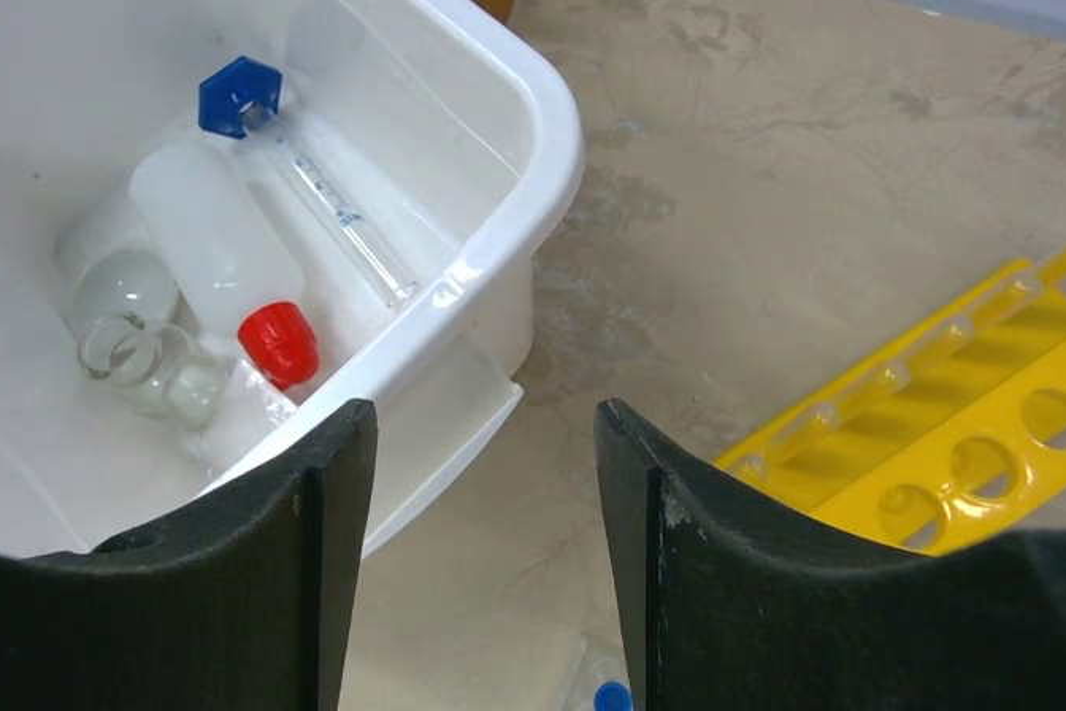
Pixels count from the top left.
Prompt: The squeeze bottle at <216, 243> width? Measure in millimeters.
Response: Around 57 mm across.

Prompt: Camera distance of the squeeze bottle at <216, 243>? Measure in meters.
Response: 0.354 m.

